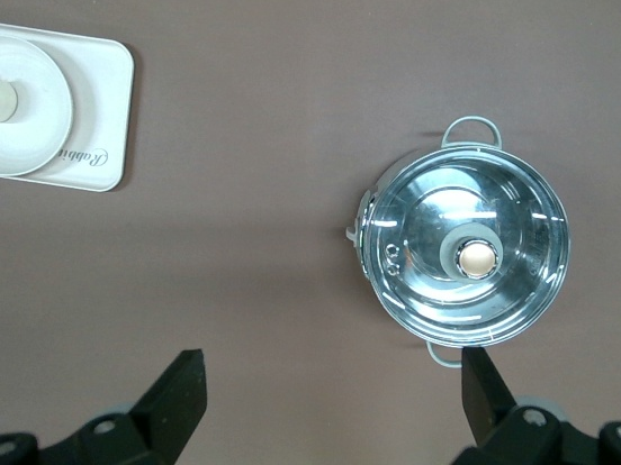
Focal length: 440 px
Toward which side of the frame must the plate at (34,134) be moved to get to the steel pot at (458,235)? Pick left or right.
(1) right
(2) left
1
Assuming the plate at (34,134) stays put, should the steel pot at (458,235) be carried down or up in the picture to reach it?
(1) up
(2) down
1
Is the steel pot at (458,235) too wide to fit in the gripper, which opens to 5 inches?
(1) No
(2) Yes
2
